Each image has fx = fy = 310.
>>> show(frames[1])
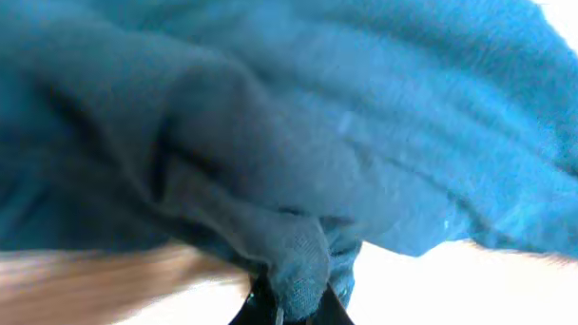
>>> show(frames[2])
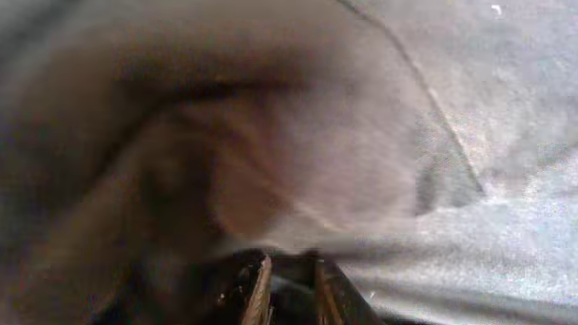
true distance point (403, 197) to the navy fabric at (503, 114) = 4.3 centimeters
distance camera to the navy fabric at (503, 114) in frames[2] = 10.2 centimeters
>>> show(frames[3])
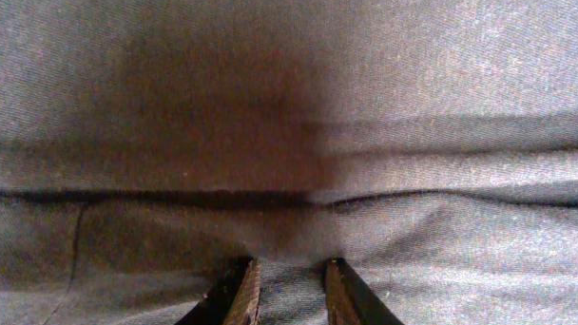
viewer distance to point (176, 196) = 8.6 centimeters
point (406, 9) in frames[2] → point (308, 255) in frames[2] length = 8.3 centimeters
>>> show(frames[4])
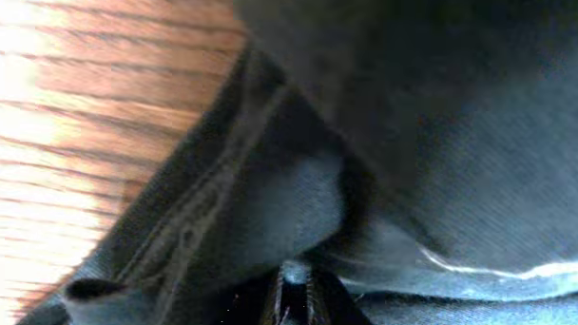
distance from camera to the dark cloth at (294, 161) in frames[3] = 8.5 centimeters
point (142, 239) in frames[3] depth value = 8.9 centimeters
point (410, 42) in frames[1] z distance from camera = 12.9 centimeters
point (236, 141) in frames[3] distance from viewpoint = 8.2 centimeters
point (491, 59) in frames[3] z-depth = 8.0 centimeters
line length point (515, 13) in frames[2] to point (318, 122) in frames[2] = 7.0 centimeters
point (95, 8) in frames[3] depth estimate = 6.8 centimeters
